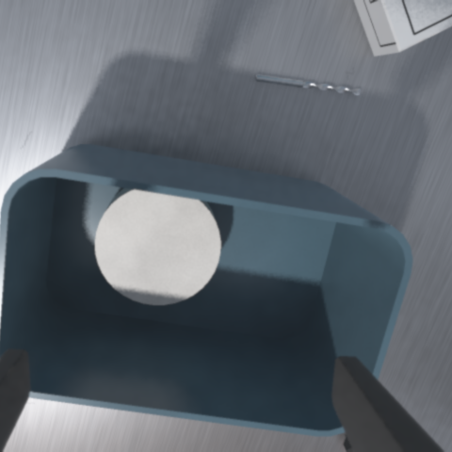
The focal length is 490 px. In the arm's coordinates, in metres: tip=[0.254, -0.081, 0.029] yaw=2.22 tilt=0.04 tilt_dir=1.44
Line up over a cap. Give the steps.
Cap: at (157, 246)
Going straight down, the gripper lands at: (176, 245)
Error right in the image ≈ -0.009 m
Error up in the image ≈ -0.001 m
Image right, in the arm's axes = (cos(yaw), sin(yaw)) = (cos(2.22), sin(2.22)) = (-0.605, 0.797)
Image up, in the arm's axes = (-sin(yaw), cos(yaw)) = (-0.797, -0.605)
Move = error right × image right + error up × image up = -0.009 × (-0.605, 0.797) + (-0.001) × (-0.797, -0.605) = (0.006, -0.007) m
New position = tip + move = (0.254, -0.081) + (0.006, -0.007) = (0.260, -0.088) m
Length of the move = √(0.006² + (-0.007)²) = 0.009 m
Already lined up (within 0.02 m)? 0.009 < 0.02, so yes
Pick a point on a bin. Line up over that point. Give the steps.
Bin: at (216, 335)
Going straight down, the gripper lands at: (176, 245)
Error right in the image ≈ 0.022 m
Error up in the image ≈ -0.054 m
Image right, in the arm's axes = (cos(yaw), sin(yaw)) = (cos(2.22), sin(2.22)) = (-0.605, 0.797)
Image up, in the arm's axes = (-sin(yaw), cos(yaw)) = (-0.797, -0.605)
Move = error right × image right + error up × image up = 0.022 × (-0.605, 0.797) + (-0.054) × (-0.797, -0.605) = (0.030, 0.050) m
New position = tip + move = (0.254, -0.081) + (0.030, 0.050) = (0.284, -0.031) m
Length of the move = √(0.030² + 0.050²) = 0.058 m
Already lined up (within 0.02 m)? 0.058 ≥ 0.02, so no
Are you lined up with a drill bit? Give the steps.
Drill bit: at (303, 84)
Going straight down, the gripper lands at: (176, 245)
Error right in the image ≈ 0.059 m
Error up in the image ≈ 0.072 m
Image right, in the arm's axes = (cos(yaw), sin(yaw)) = (cos(2.22), sin(2.22)) = (-0.605, 0.797)
Image up, in the arm's axes = (-sin(yaw), cos(yaw)) = (-0.797, -0.605)
Move = error right × image right + error up × image up = 0.059 × (-0.605, 0.797) + 0.072 × (-0.797, -0.605) = (-0.093, 0.003) m
New position = tip + move = (0.254, -0.081) + (-0.093, 0.003) = (0.161, -0.078) m
Length of the move = √((-0.093)² + 0.003²) = 0.093 m
Lined up (within 0.02 m)? 0.093 ≥ 0.02, so no
